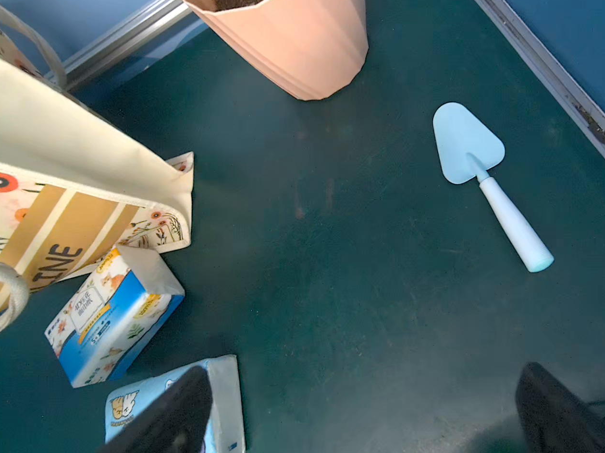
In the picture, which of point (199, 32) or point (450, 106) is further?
point (199, 32)

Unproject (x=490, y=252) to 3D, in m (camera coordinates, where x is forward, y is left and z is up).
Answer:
(0.329, -0.208, -0.027)

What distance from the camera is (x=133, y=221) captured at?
469 mm

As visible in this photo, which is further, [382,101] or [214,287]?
[214,287]

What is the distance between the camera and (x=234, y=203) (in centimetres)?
48.6

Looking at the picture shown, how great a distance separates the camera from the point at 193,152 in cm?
54.3

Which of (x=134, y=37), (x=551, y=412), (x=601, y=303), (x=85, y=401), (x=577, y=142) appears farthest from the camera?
(x=134, y=37)

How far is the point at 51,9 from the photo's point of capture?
1.785ft

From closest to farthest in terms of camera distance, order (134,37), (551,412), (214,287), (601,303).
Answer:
(551,412) → (601,303) → (214,287) → (134,37)

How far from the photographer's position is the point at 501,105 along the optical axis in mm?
354

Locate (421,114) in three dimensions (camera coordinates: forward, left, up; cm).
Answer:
(39.6, -15.7, 13.7)

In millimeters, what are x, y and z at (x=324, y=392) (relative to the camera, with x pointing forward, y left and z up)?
(376, -29, -173)

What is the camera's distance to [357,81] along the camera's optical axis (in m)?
0.447

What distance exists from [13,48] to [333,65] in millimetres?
411

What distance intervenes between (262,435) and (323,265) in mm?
190

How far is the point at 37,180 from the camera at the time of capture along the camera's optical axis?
371mm

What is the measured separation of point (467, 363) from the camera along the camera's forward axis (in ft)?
1.045

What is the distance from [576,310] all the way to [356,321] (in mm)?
227

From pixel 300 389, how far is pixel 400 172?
26.8cm

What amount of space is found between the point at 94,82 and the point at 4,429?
0.520 m

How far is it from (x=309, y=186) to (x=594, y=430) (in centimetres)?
39.6

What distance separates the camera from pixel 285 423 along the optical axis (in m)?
0.387
